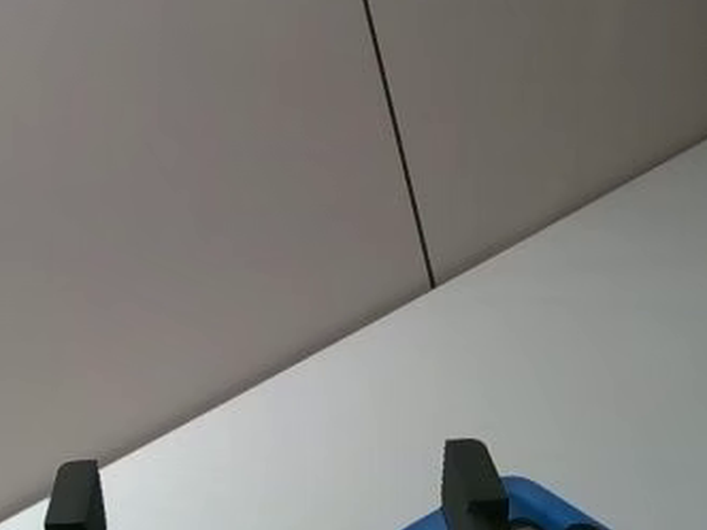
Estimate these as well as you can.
what's the real distance point (211, 352) to point (211, 28)
Report lengths in mm. Just the number.
Answer: 218
Which of point (169, 103) and point (614, 120) is the camera farther from?
Answer: point (614, 120)
How far are point (614, 120) and point (426, 313) from each other? Report lengths in mm. Just the number.
Answer: 269
